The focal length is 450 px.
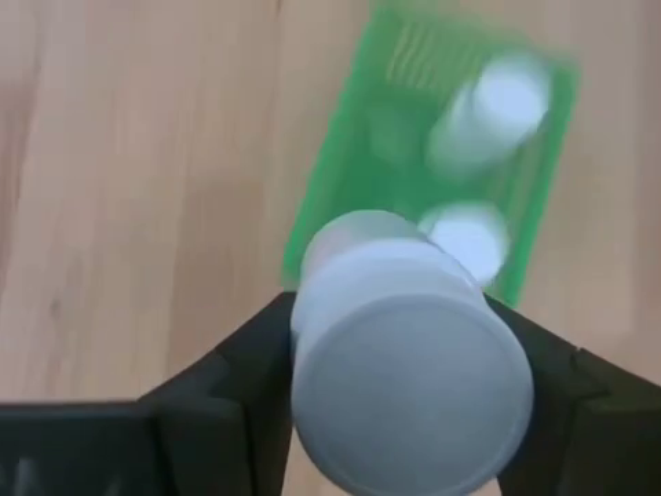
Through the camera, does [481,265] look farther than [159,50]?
No

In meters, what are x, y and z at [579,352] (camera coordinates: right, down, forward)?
(0.041, 0.017, 0.073)

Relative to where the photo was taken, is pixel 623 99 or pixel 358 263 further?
pixel 623 99

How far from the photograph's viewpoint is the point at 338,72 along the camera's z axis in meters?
0.285

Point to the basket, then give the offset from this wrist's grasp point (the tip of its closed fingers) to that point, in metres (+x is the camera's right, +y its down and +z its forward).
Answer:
(439,164), offset (0.058, -0.070, 0.165)

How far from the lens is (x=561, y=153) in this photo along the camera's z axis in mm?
294

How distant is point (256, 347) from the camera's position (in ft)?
0.249

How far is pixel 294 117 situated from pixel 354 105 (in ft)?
0.128

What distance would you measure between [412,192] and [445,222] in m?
0.077

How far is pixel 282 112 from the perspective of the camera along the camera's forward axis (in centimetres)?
27.8

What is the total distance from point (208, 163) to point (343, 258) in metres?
0.205

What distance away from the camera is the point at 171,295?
259 mm

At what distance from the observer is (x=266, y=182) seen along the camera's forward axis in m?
0.272

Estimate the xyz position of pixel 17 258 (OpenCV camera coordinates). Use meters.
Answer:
(-0.180, 0.006, 0.253)

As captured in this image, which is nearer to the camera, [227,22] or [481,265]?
[481,265]

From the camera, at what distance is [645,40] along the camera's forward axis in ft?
1.019

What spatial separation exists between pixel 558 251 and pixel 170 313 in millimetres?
245

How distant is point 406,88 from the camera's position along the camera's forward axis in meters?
0.281
